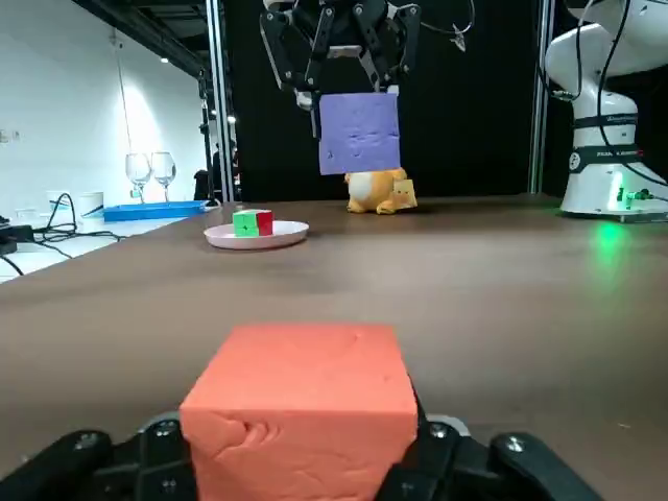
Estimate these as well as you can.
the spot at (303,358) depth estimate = 125 millimeters
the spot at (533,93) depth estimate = 1444 millimeters
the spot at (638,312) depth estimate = 334 millimeters
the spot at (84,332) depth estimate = 335 millimeters
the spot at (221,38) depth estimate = 1405 millimeters
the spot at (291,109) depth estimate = 1468 millimeters
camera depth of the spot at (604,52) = 780 millimeters
